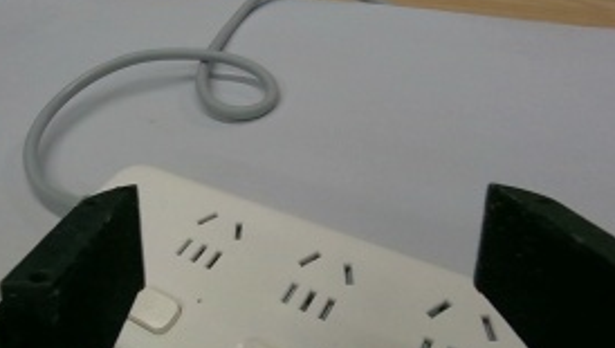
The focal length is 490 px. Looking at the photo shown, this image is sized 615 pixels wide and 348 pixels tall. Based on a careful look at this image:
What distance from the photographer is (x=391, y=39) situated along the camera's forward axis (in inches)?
12.51

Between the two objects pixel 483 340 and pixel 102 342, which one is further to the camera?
pixel 483 340

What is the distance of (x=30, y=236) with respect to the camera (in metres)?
0.21

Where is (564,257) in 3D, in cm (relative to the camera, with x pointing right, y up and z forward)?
(4.1, -1.3, 8.2)

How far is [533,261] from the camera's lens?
0.291ft

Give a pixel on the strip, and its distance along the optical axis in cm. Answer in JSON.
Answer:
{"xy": [319, 326], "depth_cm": 13.9}

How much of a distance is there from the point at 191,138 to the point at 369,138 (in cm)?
9.3

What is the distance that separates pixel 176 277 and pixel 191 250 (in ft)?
0.04

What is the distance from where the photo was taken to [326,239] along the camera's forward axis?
0.16 metres

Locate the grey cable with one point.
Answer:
(115, 63)

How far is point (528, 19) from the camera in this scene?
0.35 m

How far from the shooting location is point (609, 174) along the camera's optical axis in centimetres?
21.6

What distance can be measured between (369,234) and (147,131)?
0.458 ft

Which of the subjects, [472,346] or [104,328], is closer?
[104,328]

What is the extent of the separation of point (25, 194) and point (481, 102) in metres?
0.24

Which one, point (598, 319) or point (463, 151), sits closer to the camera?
point (598, 319)

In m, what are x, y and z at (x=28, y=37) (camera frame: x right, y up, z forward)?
(-0.226, 0.111, 0.376)

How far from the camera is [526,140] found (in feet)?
0.78

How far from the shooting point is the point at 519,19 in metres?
0.35
